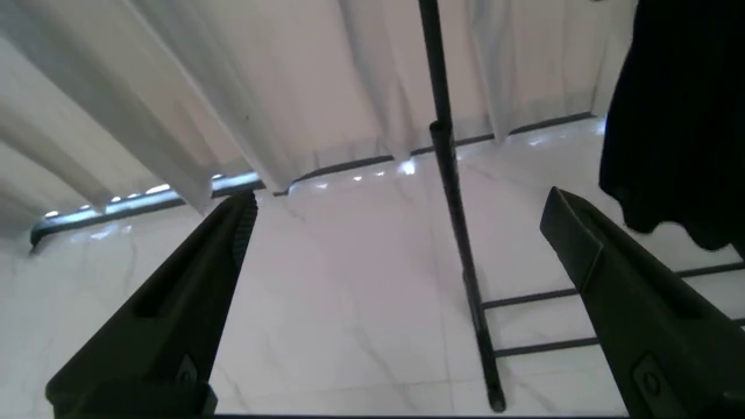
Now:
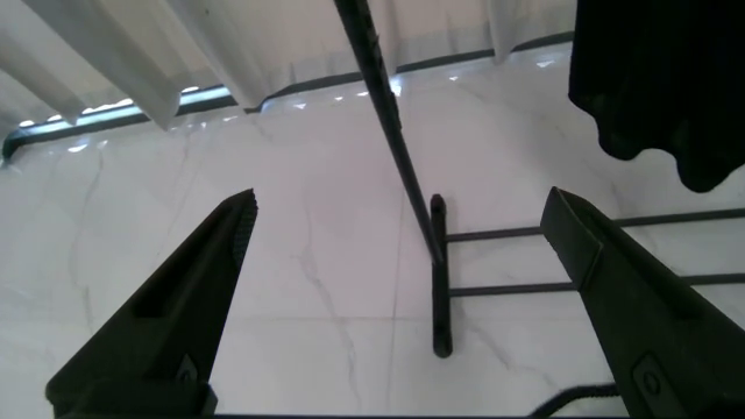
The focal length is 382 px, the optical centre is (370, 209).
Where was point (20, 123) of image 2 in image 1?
[45, 214]
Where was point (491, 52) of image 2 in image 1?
[491, 136]
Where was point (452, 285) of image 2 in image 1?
[495, 347]
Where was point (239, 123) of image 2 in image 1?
[268, 205]
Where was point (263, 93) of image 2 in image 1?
[290, 177]
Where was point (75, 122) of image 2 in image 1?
[104, 210]
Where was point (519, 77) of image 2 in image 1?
[517, 156]
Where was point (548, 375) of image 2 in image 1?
out of view
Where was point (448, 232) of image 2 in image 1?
[483, 300]
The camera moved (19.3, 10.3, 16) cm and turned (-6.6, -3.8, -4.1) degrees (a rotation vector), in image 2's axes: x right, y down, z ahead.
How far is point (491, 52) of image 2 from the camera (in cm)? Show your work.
In image 1: (491, 136)
Lens distortion: small
Without the rotation = (491, 136) rotated by (6.6, 3.8, 4.1) degrees = (530, 97)
Shift in y = 97 - 52 = 45 px
Pixels from centre = 97 - 209 = -112 px
Depth = (focal length * move down - pixels from centre * move ahead) / shift = (382 * 10.3 - (-112) * 16) / 45 = (3934.6 - (-1792)) / 45 = 5726.6 / 45 = 127.3 cm
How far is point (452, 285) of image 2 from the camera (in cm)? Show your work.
In image 1: (495, 347)
Lens distortion: small
Without the rotation = (495, 347) rotated by (6.6, 3.8, 4.1) degrees = (510, 311)
Shift in x = 510 - 452 = 58 px
Pixels from centre = 510 - 370 = 140 px
Depth = (focal length * move right - pixels from centre * move ahead) / shift = (382 * 19.3 - 140 * 16) / 58 = (7372.6 - 2240) / 58 = 5132.6 / 58 = 88.5 cm
